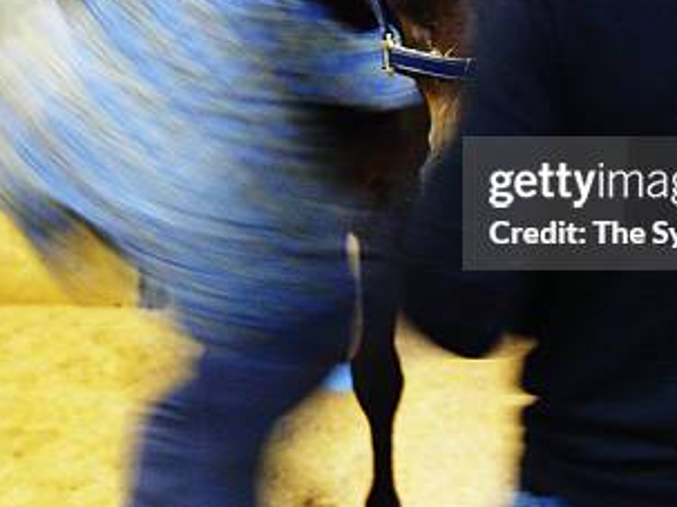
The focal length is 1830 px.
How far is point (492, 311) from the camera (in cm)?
192.1
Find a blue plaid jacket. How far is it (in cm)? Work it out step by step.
Pixel: (186, 130)
Edges: (21, 32), (347, 228)
Apparent size = √((347 − 21)² + (228 − 32)²) = 380 px
True size ≈ 46.0 cm
Depth = focal length × true size ÷ apparent size = 1830 × 46.0 ÷ 380 = 221.5 cm
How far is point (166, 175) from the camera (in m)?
2.189
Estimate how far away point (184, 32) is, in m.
2.214
